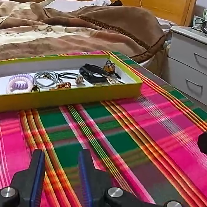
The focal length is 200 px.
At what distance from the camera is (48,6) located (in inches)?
65.83

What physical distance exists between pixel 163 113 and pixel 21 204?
326 millimetres

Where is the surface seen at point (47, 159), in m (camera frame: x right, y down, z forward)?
(-0.067, 0.069, 0.225)

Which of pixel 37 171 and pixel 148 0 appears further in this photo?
pixel 148 0

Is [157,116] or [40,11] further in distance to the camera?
[40,11]

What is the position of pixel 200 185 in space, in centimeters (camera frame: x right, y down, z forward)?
(13.6, 10.7, 22.3)

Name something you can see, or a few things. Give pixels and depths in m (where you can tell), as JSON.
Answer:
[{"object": "black band", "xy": [91, 72]}, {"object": "shallow yellow-green tray", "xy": [66, 99], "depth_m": 0.323}]

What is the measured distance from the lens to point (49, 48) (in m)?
0.75

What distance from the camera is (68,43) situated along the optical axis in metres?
0.80

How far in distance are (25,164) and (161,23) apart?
1151 mm

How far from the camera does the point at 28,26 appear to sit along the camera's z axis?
0.99 meters

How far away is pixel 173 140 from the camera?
0.965ft

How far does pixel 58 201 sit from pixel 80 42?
0.76 m

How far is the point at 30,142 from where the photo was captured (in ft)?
0.80

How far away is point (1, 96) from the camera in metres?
0.27

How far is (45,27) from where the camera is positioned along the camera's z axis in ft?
3.34

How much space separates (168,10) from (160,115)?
3.960 ft

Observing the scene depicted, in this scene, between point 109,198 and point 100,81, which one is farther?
point 100,81
